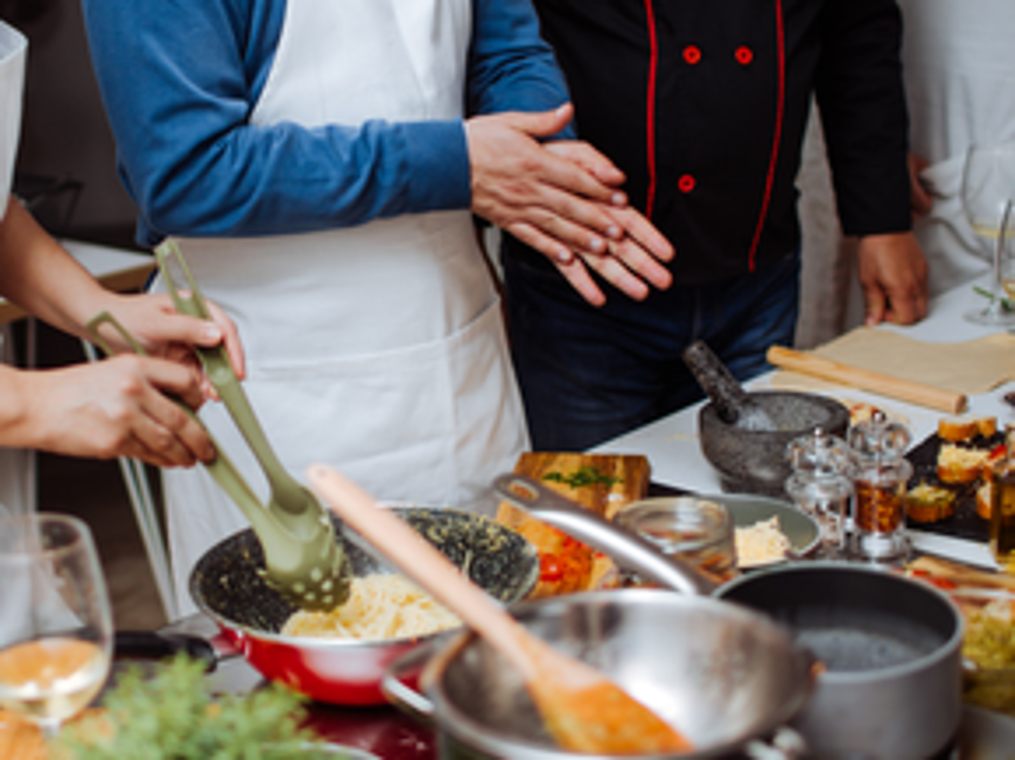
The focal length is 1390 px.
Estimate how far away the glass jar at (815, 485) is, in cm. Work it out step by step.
Opposite edges: (822, 429), (822, 556)
True span ≈ 12.8 cm
Span in pixels = 556 - 429 = 127 px
Distance from the camera = focal length · true span / span in pixels = 1390 · 12.8 / 127 = 140.1 cm
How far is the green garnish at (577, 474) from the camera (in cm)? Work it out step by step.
Opposite edges: (538, 477), (619, 473)
True span ≈ 9.1 cm
Span in pixels = √((619 - 538)² + (477 - 473)²) = 81 px
Distance from the camera = focal length · true span / span in pixels = 1390 · 9.1 / 81 = 156.2 cm
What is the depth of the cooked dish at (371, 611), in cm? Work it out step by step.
Opposite edges: (284, 623), (460, 623)
True span ≈ 14.7 cm
Span in pixels = 460 - 284 = 176 px
Distance from the camera = focal length · true span / span in pixels = 1390 · 14.7 / 176 = 116.1 cm
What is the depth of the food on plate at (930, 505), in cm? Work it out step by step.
Opposite edges: (905, 503), (955, 503)
True span ≈ 5.4 cm
Span in pixels = 955 - 905 = 50 px
Distance from the camera = focal length · true span / span in pixels = 1390 · 5.4 / 50 = 150.1 cm
